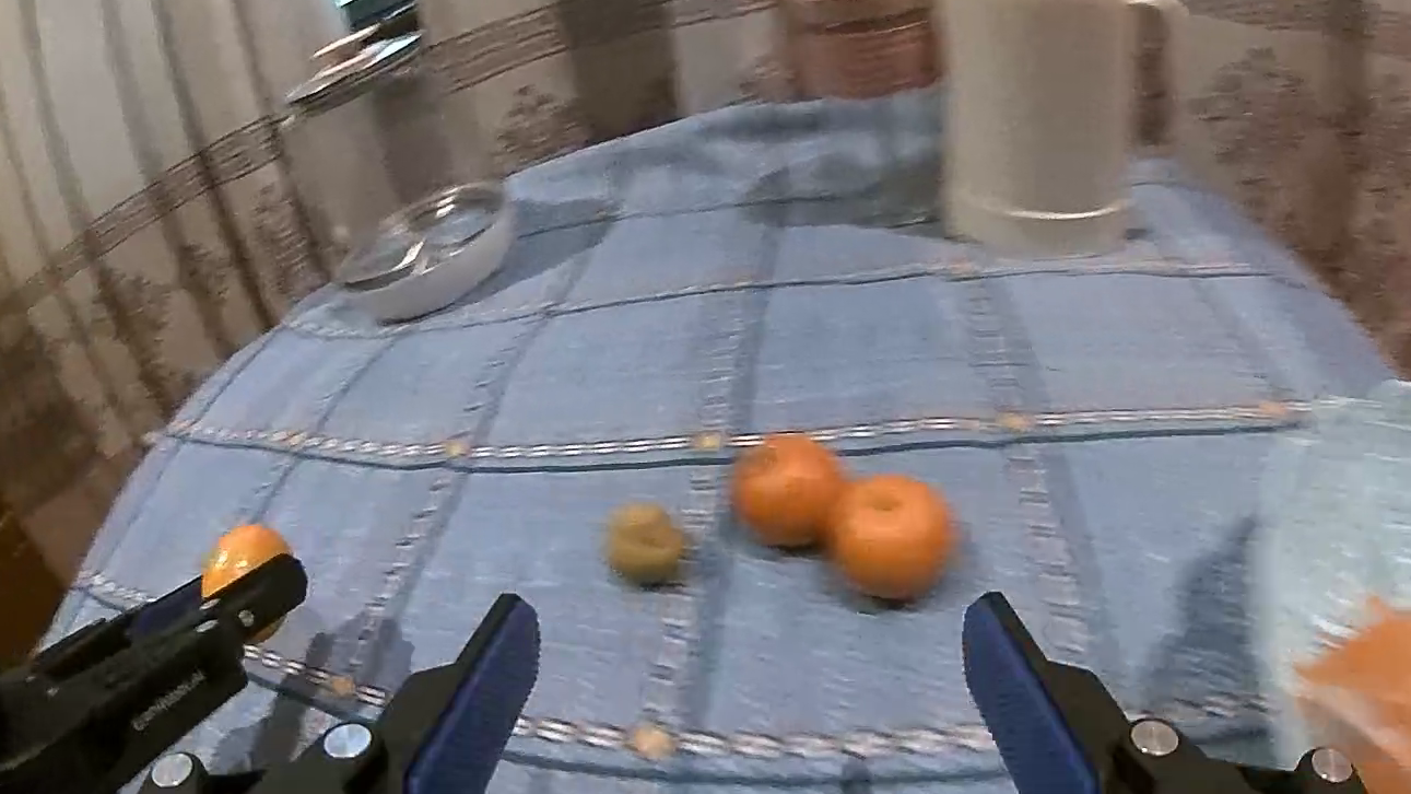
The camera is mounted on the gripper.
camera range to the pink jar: 32 centimetres
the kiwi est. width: 3 centimetres
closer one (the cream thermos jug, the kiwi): the kiwi
